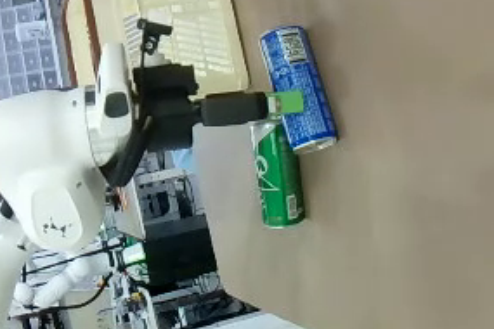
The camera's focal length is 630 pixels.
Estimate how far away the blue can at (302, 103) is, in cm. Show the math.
Actual span ~ 13.4 cm
Opposite edges: (279, 27), (317, 148)
Span in the image = sqrt((317 - 279)**2 + (148 - 27)**2) = 127 px
Distance = focal length * actual span / span in the image = 630 * 13.4 / 127 = 66.5 cm
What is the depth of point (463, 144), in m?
0.437
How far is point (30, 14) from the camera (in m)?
5.778
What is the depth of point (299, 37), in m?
0.637
